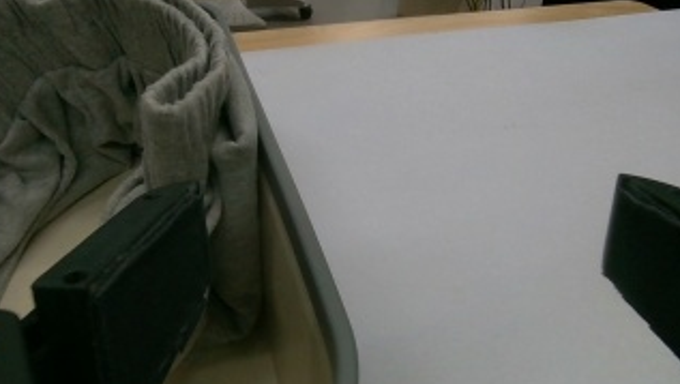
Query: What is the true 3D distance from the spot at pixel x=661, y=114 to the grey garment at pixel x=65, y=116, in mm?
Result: Roughly 416 mm
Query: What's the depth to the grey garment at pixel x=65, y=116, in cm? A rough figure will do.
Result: Roughly 23 cm
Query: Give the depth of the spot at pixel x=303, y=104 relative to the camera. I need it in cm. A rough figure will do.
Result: Roughly 35 cm
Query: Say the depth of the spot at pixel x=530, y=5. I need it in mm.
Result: Roughly 1733 mm
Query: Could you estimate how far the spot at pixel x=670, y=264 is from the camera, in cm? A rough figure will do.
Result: Roughly 8 cm
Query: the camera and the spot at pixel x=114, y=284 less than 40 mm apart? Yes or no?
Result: No
